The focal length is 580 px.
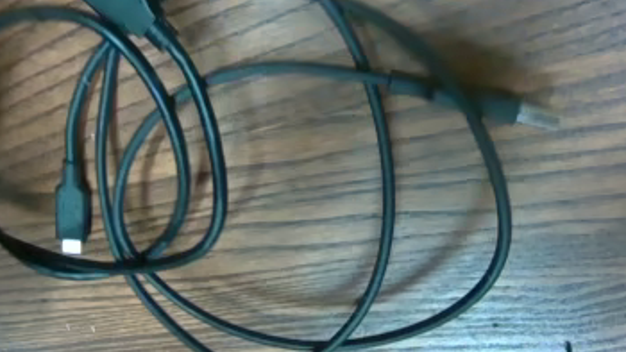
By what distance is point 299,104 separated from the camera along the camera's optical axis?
0.634 ft

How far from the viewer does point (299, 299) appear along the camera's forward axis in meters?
0.217

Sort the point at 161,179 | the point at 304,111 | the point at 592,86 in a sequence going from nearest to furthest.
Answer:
the point at 592,86 → the point at 304,111 → the point at 161,179

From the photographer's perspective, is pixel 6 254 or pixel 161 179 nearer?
pixel 161 179

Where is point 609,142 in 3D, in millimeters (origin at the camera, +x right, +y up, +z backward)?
(88, 10, -176)

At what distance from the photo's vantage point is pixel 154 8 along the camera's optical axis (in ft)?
0.612

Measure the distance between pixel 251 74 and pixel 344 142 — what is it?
3.8cm

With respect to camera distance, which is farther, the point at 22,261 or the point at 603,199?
the point at 22,261

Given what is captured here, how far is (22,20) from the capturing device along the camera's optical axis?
20.6cm

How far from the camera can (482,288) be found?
7.68 inches

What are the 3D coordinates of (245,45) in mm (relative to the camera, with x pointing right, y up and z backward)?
(-22, 42, -191)

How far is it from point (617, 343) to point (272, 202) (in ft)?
0.413

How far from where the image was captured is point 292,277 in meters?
0.215

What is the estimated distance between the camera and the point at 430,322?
20.5cm

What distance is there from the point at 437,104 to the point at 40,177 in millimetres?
154

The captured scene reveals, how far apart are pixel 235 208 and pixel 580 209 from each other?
0.115 m

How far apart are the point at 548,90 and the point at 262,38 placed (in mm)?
89

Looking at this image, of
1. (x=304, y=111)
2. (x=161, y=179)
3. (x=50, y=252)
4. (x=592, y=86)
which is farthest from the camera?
(x=50, y=252)

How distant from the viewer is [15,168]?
0.227 m

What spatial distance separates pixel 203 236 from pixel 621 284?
0.462 ft

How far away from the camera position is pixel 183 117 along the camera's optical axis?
0.204 m

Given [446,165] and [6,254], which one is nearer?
[446,165]

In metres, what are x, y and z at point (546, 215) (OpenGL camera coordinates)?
(0.074, -0.013, -0.187)
